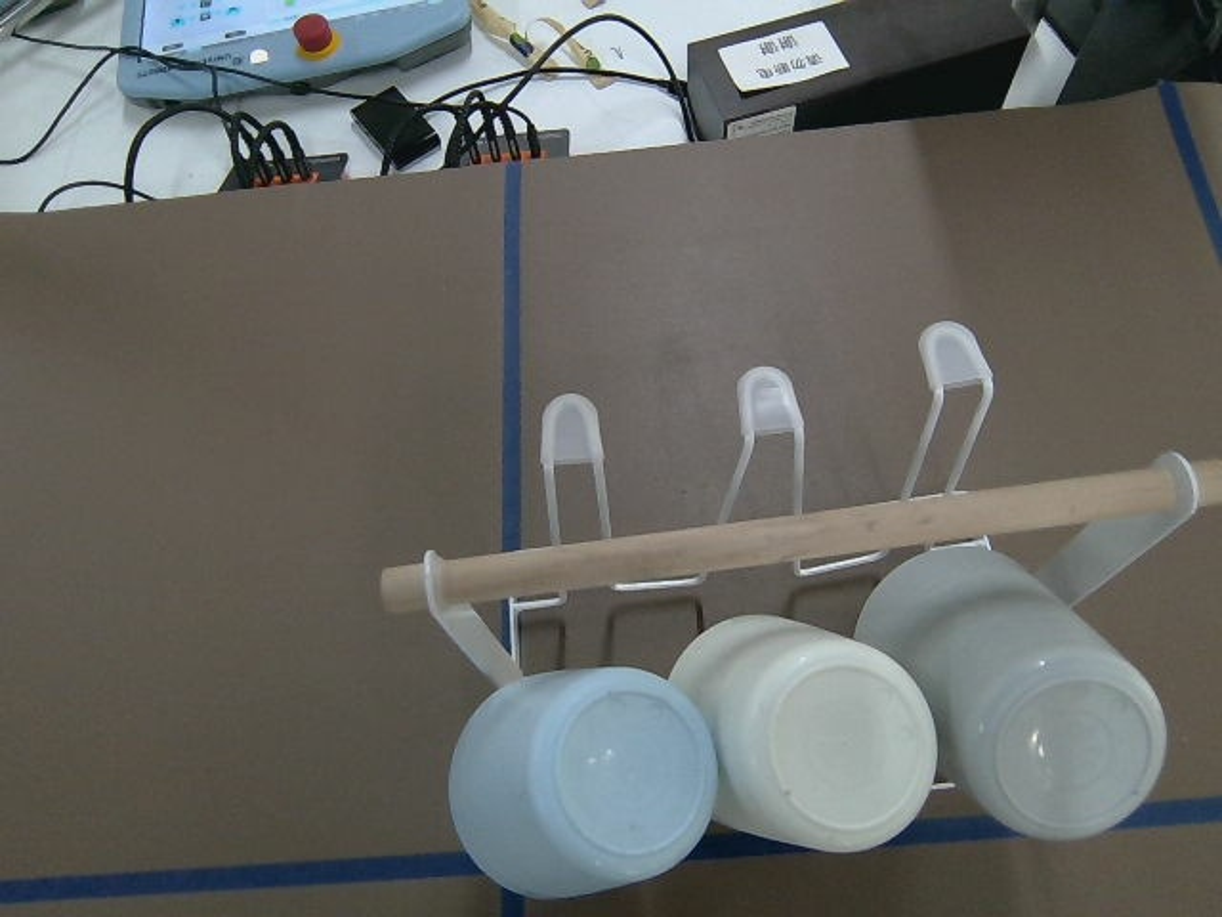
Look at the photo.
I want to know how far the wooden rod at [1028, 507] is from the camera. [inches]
Roughly 10.1 inches.
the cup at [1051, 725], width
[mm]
Roughly 62 millimetres.
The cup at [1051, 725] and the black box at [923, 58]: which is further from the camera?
The black box.
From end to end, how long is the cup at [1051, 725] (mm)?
Roughly 101 millimetres.
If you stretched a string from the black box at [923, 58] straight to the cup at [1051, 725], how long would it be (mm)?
Roughly 518 millimetres.
